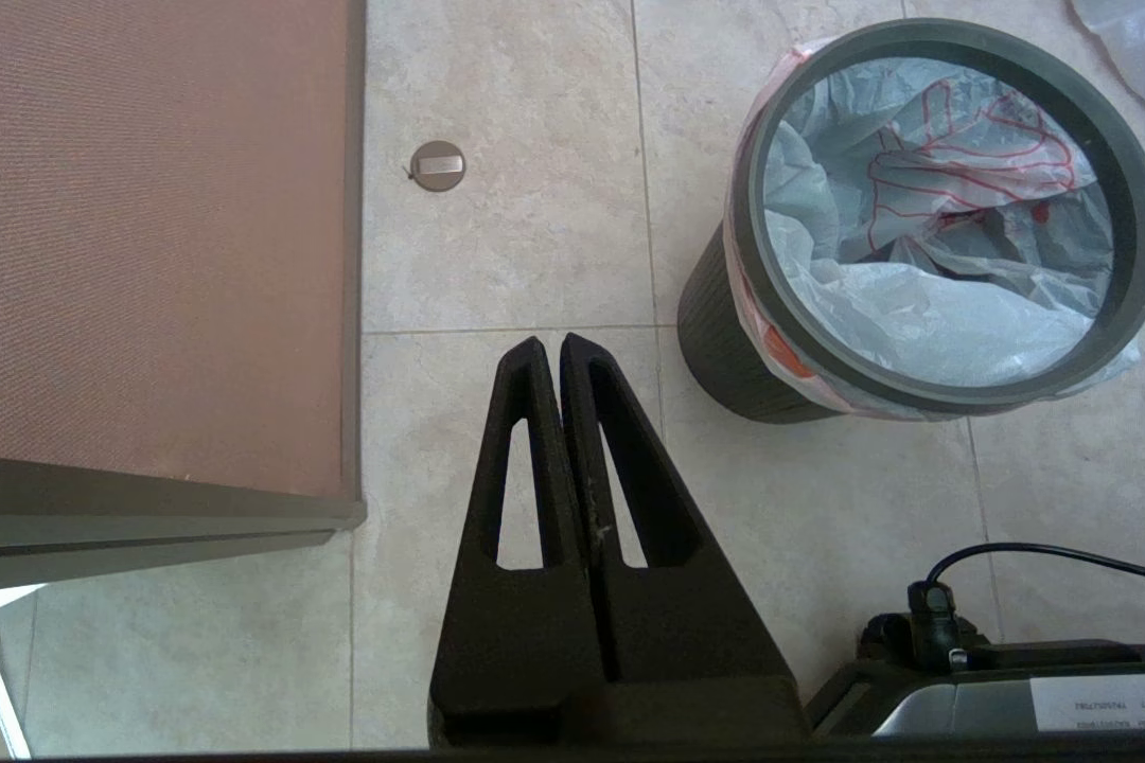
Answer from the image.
Q: Edge to edge, how wide is the limp bag? (Unit: cm)
A: 22.3 centimeters.
Q: When you look at this photo, can you tell me which of the two, the limp bag or the round drain cover, is positioned farther away from the camera that took it?
A: The round drain cover.
